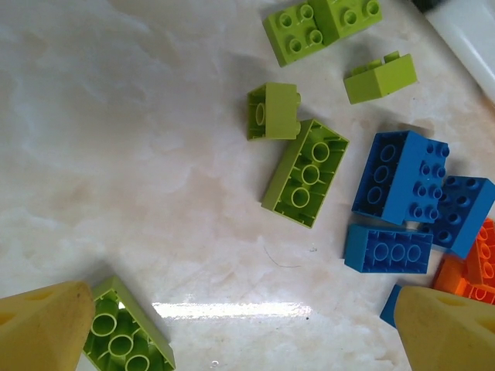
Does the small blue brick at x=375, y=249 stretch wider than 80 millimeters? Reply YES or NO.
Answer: NO
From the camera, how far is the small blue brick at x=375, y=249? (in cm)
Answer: 21.6 centimeters
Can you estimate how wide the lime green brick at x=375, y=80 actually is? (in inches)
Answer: 0.9 inches
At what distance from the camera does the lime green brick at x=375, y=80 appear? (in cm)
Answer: 19.4 centimeters
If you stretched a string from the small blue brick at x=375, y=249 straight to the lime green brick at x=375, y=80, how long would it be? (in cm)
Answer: 11.5 centimeters
